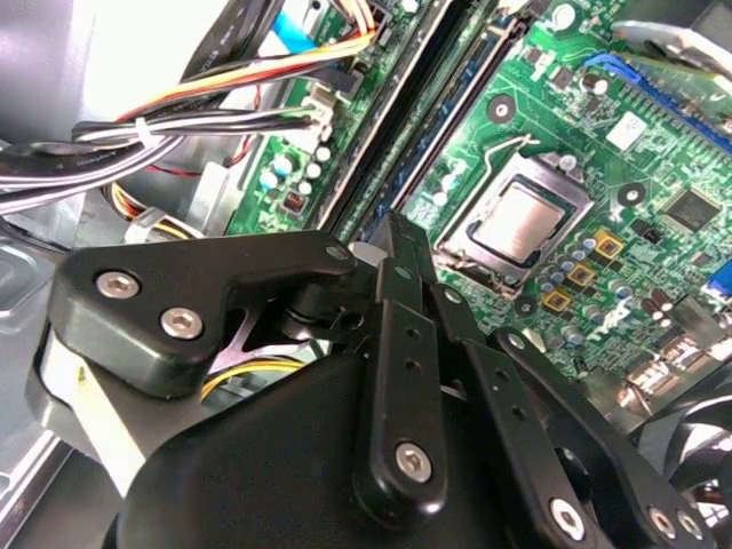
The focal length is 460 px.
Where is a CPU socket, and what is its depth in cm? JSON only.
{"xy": [524, 208], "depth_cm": 20.6}
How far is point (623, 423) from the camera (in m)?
0.241
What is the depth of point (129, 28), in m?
0.193
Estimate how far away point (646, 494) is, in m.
0.087
